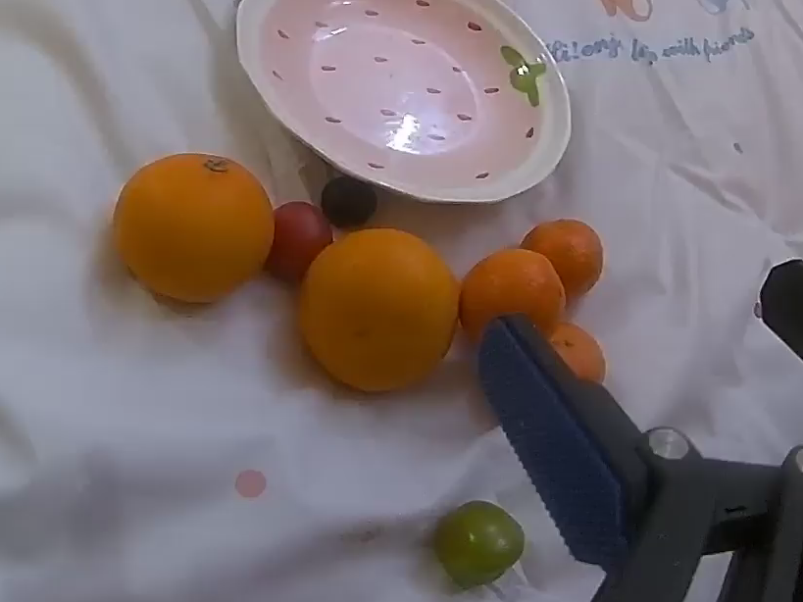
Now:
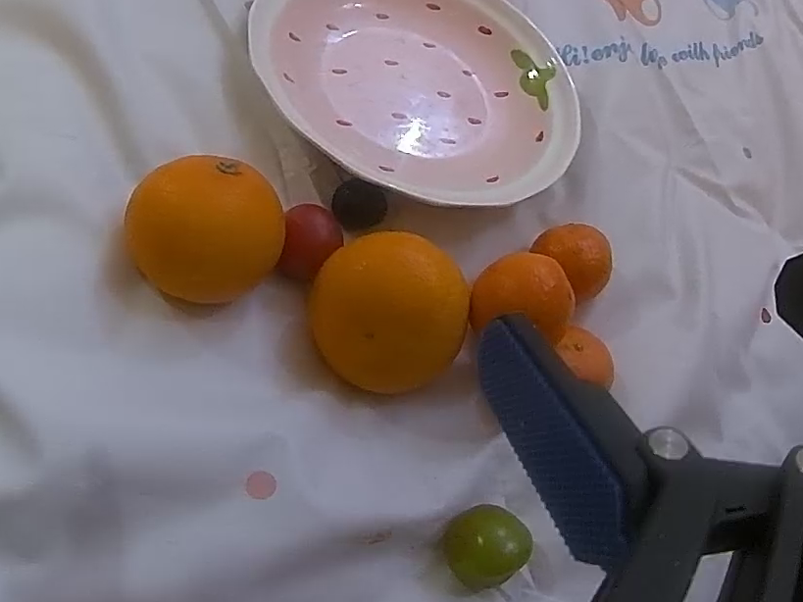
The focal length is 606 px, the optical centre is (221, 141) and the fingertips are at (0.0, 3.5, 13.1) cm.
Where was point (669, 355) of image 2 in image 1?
[661, 351]
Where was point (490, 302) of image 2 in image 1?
[480, 299]
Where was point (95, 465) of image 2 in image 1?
[90, 466]
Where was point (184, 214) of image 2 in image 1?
[173, 212]
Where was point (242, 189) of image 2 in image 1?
[231, 187]
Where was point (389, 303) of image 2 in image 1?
[380, 300]
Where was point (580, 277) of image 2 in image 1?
[571, 274]
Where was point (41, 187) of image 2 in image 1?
[31, 187]
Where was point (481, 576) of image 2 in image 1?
[474, 573]
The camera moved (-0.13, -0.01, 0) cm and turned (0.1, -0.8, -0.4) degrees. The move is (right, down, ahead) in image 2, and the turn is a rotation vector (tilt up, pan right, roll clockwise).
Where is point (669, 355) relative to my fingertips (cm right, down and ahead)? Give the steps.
Same point in image 1: (661, 351)
Lens distortion: too large to triangulate
Depth ≈ 22.1 cm
Right of the camera ≈ 21.7 cm
Down from the camera ≈ 10.4 cm
Offset = (right, down, depth) − fingertips = (21.7, 10.4, 22.1) − (0.0, 3.5, 13.1) = (21.7, 6.9, 9.0) cm
Between the fingers? no
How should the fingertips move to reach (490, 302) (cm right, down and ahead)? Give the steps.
Same point in image 1: (480, 299)
Lens distortion: too large to triangulate
Depth ≈ 21.3 cm
Right of the camera ≈ 10.4 cm
Down from the camera ≈ 6.3 cm
Offset = (right, down, depth) − fingertips = (10.4, 6.3, 21.3) − (0.0, 3.5, 13.1) = (10.4, 2.8, 8.2) cm
Between the fingers? no
